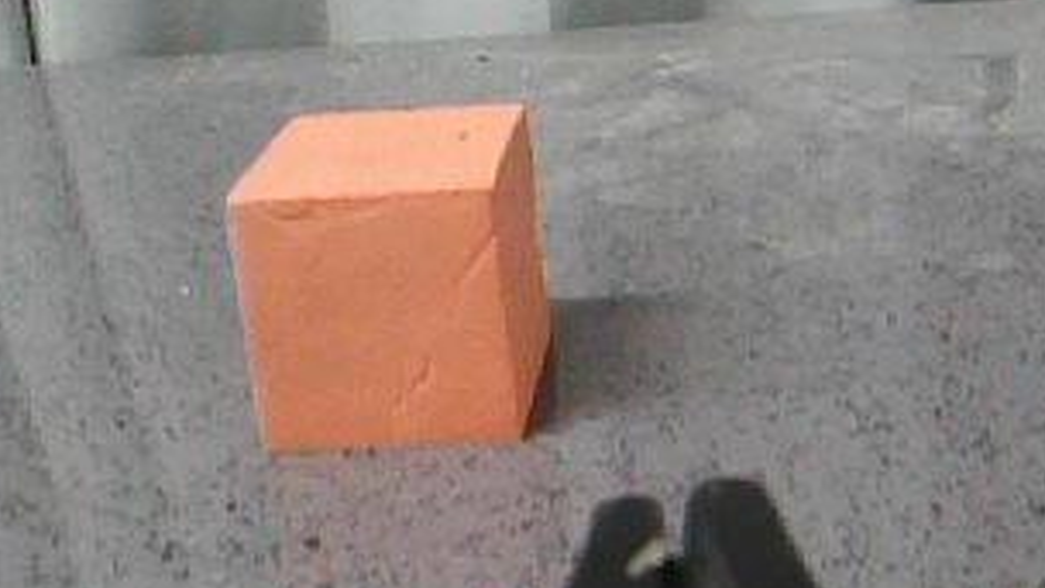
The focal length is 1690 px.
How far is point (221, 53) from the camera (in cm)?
75.6
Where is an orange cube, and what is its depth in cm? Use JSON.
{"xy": [383, 228], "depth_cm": 37.2}
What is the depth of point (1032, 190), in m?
0.517
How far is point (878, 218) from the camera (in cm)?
50.5
